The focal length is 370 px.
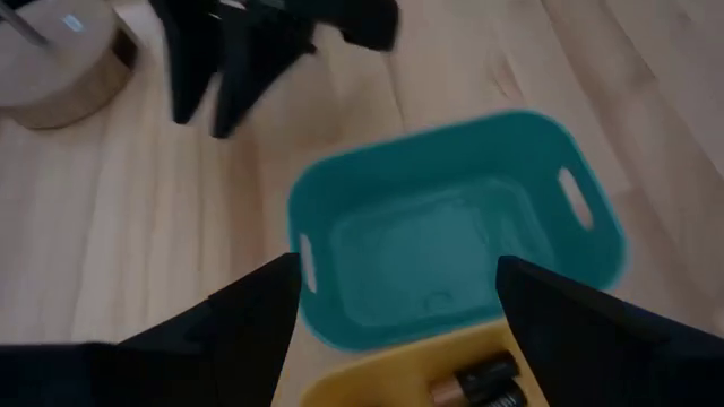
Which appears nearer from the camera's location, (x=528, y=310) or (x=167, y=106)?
(x=528, y=310)

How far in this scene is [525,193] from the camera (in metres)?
0.234

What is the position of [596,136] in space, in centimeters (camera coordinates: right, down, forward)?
(15.9, -4.9, 25.0)

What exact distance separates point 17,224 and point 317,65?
0.279 metres

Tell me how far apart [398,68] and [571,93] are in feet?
0.433

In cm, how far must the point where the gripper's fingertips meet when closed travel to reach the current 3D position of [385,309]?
12.0

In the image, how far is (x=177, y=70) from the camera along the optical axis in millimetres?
220

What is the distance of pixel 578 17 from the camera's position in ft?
0.961

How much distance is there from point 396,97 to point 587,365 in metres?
0.248

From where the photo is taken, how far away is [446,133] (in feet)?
0.676

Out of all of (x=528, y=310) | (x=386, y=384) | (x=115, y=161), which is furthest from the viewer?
(x=115, y=161)

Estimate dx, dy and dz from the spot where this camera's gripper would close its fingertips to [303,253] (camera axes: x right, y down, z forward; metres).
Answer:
(-0.043, 0.006, 0.086)

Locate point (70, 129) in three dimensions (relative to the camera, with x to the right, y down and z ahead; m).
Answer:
(-0.268, -0.071, 0.330)

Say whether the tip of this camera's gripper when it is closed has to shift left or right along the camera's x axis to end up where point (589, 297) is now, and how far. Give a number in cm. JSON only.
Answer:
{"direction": "right", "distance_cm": 3.7}

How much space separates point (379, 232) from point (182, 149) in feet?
0.596

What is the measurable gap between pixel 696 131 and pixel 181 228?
36.3cm

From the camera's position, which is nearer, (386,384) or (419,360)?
(419,360)

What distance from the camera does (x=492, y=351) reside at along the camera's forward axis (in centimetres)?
19.3

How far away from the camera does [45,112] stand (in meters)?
0.316

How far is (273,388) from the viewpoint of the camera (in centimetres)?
8.6

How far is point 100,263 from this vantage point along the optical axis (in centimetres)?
26.9

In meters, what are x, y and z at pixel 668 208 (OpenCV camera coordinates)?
(0.187, 0.001, 0.223)

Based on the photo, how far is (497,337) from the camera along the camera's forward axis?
0.576ft

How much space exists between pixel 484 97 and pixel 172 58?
214mm

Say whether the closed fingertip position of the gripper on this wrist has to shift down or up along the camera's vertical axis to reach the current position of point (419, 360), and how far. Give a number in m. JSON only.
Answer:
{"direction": "down", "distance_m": 0.054}

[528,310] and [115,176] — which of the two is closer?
[528,310]

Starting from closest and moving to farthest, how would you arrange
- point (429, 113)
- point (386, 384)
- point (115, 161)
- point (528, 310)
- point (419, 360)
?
point (528, 310) < point (419, 360) < point (386, 384) < point (429, 113) < point (115, 161)
